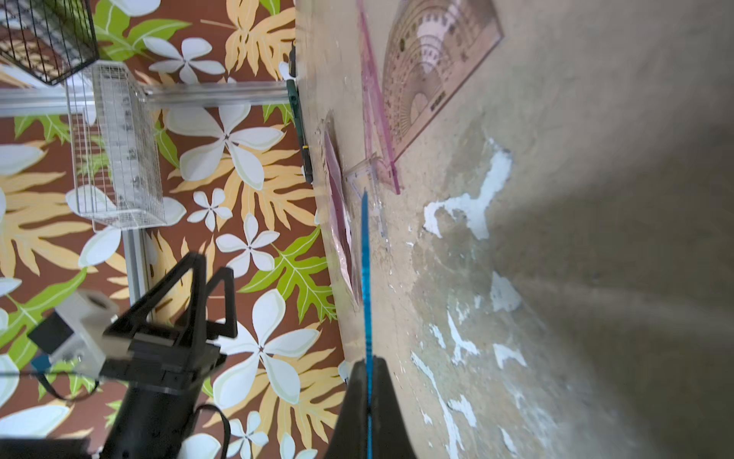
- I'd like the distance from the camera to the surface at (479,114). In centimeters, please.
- That's 8.9 centimeters.
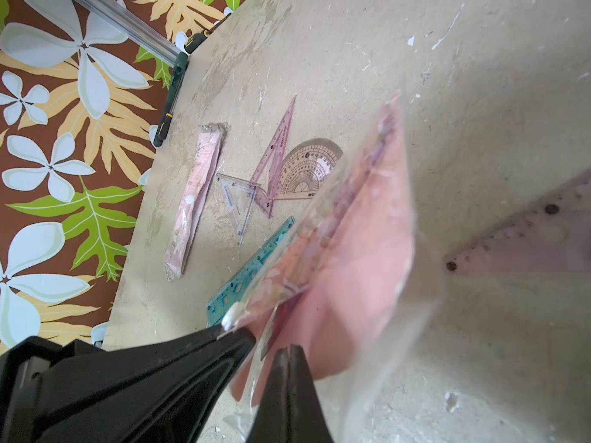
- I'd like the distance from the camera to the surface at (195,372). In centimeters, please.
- That's 10.2 centimeters.
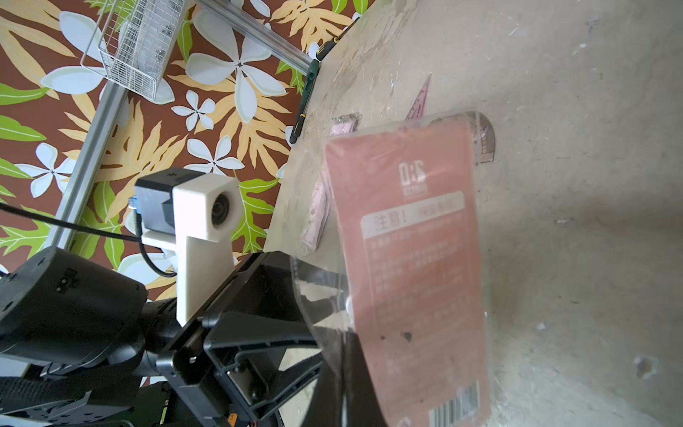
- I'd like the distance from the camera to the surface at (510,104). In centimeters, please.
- That's 19.0 centimeters.
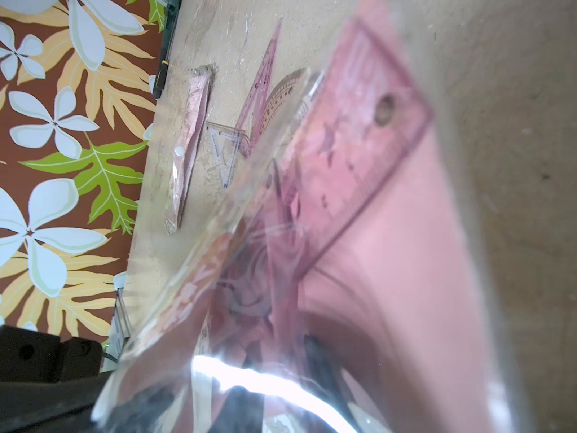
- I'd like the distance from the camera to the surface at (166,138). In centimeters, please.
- That's 48.4 centimeters.
